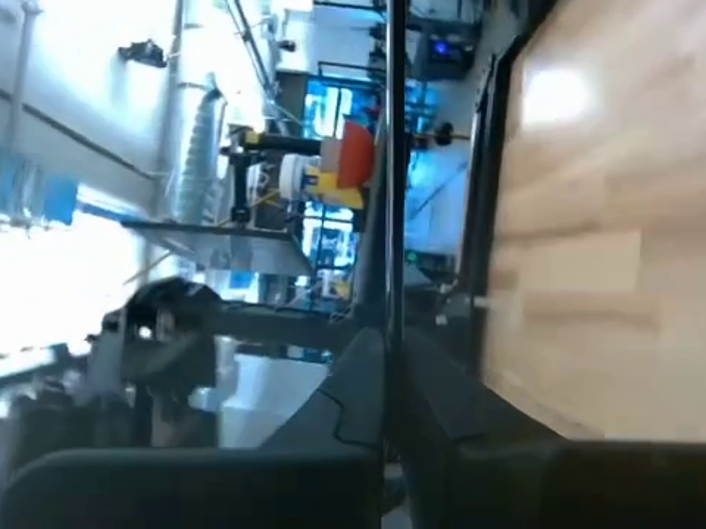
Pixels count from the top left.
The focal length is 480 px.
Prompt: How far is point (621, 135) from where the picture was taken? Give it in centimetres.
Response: 33.6 centimetres

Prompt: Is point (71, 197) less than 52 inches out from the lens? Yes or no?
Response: no

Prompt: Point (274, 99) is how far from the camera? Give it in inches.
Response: 187.7 inches

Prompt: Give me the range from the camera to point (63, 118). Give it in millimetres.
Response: 3193 millimetres

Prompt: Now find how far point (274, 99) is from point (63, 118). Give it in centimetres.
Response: 207.6 centimetres

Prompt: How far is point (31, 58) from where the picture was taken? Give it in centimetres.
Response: 283.9 centimetres

